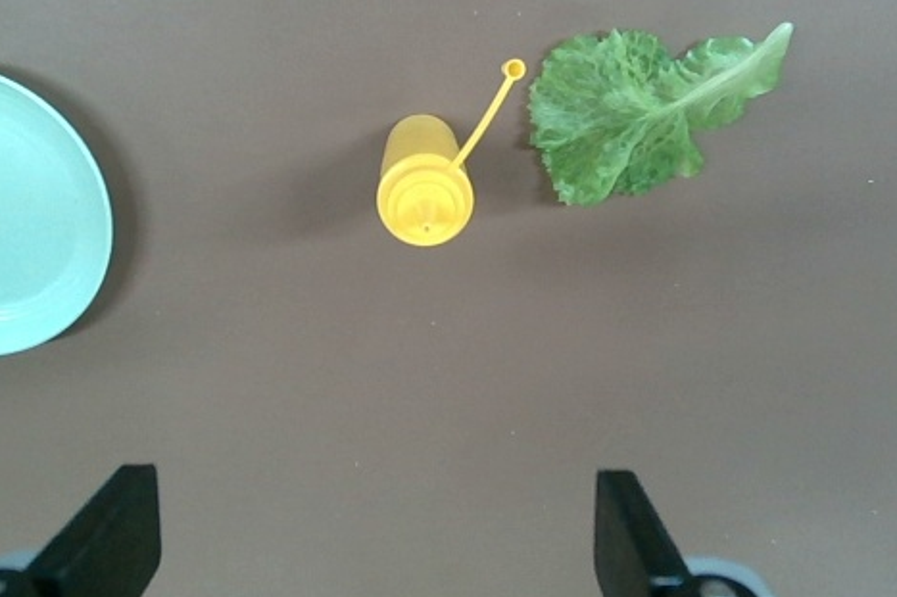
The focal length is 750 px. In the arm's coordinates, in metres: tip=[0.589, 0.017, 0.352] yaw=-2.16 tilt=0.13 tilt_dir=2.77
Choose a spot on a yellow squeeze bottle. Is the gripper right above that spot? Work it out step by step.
Yellow squeeze bottle: pixel (425, 198)
Spot straight below the gripper: (394, 236)
Offset right in the picture: about 0.016 m
Offset up in the picture: about 0.019 m
Picture right, in the arm's axes = (cos(yaw), sin(yaw)) = (cos(-2.16), sin(-2.16)) = (-0.556, -0.831)
Picture up, in the arm's axes = (-sin(yaw), cos(yaw)) = (0.831, -0.556)
Move = offset right * picture right + offset up * picture up = 0.016 * (-0.556, -0.831) + 0.019 * (0.831, -0.556) = (0.007, -0.024) m
Target = tip + move = (0.589, 0.017) + (0.007, -0.024) = (0.596, -0.007) m
Length of the move = sqrt(0.007^2 + (-0.024)^2) = 0.025 m
Lined up (within 0.02 m)? 0.025 >= 0.02, so no
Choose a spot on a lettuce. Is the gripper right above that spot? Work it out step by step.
Lettuce: pixel (617, 108)
Spot straight below the gripper: (394, 236)
Offset right in the picture: about 0.144 m
Offset up in the picture: about 0.047 m
Picture right, in the arm's axes = (cos(yaw), sin(yaw)) = (cos(-2.16), sin(-2.16)) = (-0.556, -0.831)
Picture up, in the arm's axes = (-sin(yaw), cos(yaw)) = (0.831, -0.556)
Move = offset right * picture right + offset up * picture up = 0.144 * (-0.556, -0.831) + 0.047 * (0.831, -0.556) = (-0.041, -0.146) m
Target = tip + move = (0.589, 0.017) + (-0.041, -0.146) = (0.548, -0.129) m
Length of the move = sqrt((-0.041)^2 + (-0.146)^2) = 0.152 m
Lined up (within 0.02 m)? 0.152 >= 0.02, so no
